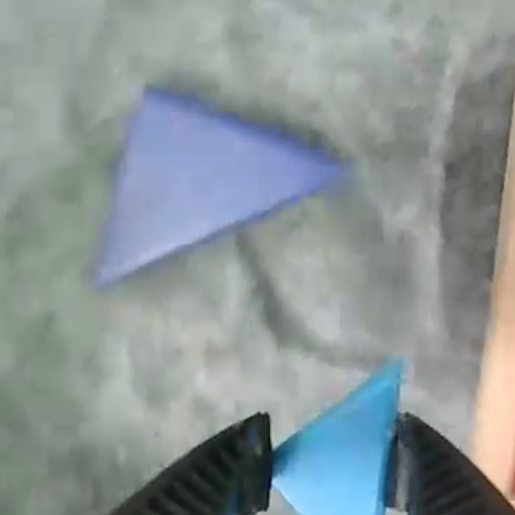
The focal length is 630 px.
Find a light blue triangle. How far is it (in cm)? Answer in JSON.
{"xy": [347, 487], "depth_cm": 12.0}
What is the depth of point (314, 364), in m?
0.162
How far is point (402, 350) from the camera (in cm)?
15.9
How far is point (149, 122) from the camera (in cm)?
13.2
